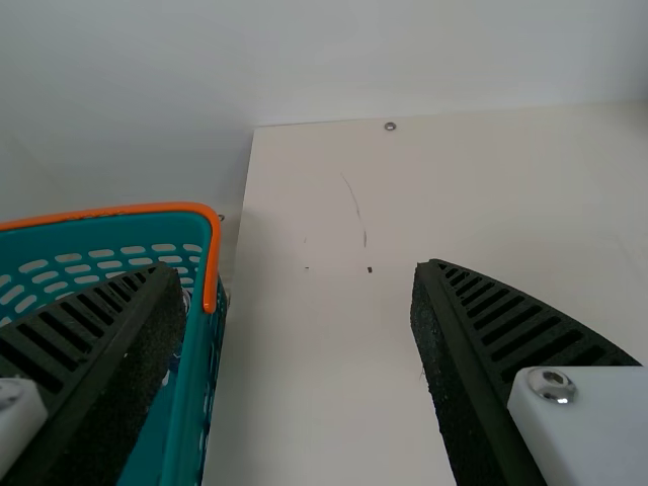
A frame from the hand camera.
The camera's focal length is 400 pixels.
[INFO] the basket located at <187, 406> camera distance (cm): 23.8
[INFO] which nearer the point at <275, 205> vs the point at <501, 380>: point at <501, 380>
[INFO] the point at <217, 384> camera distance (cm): 31.1
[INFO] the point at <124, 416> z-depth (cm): 8.3
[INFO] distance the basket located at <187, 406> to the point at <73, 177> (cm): 46.5
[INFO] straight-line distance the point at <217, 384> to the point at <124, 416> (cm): 24.5
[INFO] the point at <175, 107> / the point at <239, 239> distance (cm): 20.4
